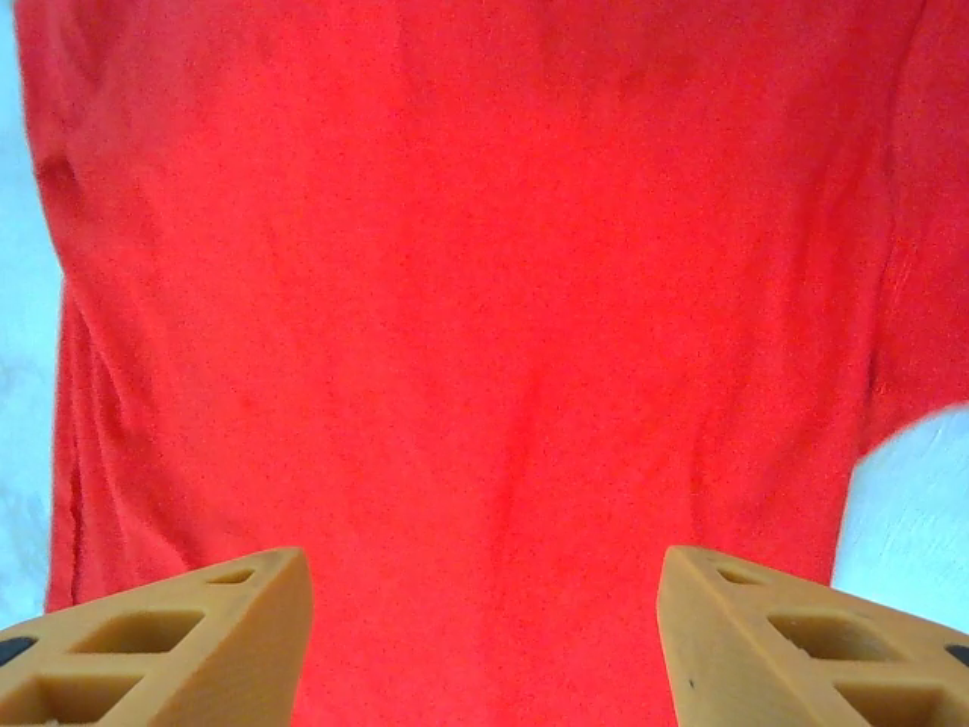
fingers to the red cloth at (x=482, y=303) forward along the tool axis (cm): 15
